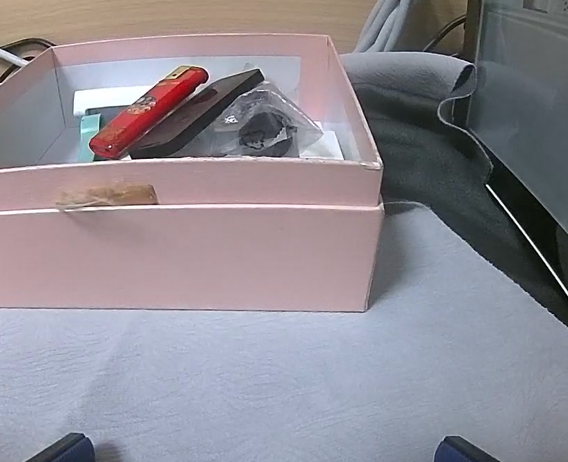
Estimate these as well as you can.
> How distant is the surface at (x=243, y=237) from the surface at (x=82, y=304)? No need to be exact. Answer in a sentence.
Measured point to point, the surface at (x=82, y=304) and the surface at (x=243, y=237) are 8cm apart.
> How long would a straight line from the surface at (x=244, y=54) to the surface at (x=540, y=74) be? No need to be exact. Answer in a sentence.
The actual distance between the surface at (x=244, y=54) and the surface at (x=540, y=74) is close to 19cm.
> How far off is the surface at (x=189, y=80) from whoever took this picture? No need to be exact. Answer in a sentence.
From where the picture was taken, the surface at (x=189, y=80) is about 30cm away.
> What is the depth value of the surface at (x=540, y=74)? No need to be exact. Answer in a sentence.
The distance between the lens and the surface at (x=540, y=74) is 24cm.
> As seen in the photo, which lies farther from the camera: the surface at (x=477, y=373) or the surface at (x=244, y=54)? Answer in a sentence.
Of the surface at (x=477, y=373) and the surface at (x=244, y=54), the more remote from the camera is the surface at (x=244, y=54).
